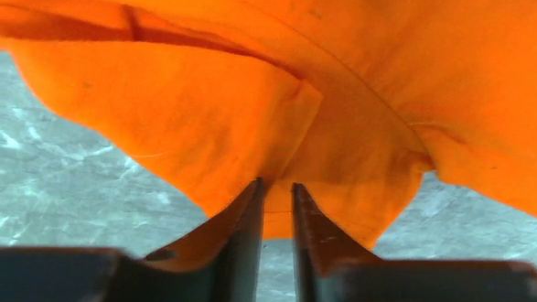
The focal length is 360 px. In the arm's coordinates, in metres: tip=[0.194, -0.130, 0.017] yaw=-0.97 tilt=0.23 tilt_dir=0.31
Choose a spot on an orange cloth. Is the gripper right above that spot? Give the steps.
Orange cloth: pixel (346, 59)
Where the gripper would land: (276, 180)
Error right in the image ≈ 0.025 m
Error up in the image ≈ 0.054 m
Image right, in the arm's axes = (cos(yaw), sin(yaw)) = (cos(-0.97), sin(-0.97)) = (0.565, -0.825)
Image up, in the arm's axes = (-sin(yaw), cos(yaw)) = (0.825, 0.565)
Move = error right × image right + error up × image up = 0.025 × (0.565, -0.825) + 0.054 × (0.825, 0.565) = (0.059, 0.010) m
Target = tip + move = (0.194, -0.130) + (0.059, 0.010) = (0.253, -0.120) m
Distance to move = √(0.059² + 0.010²) = 0.060 m
Lined up (within 0.02 m)? 0.060 ≥ 0.02, so no
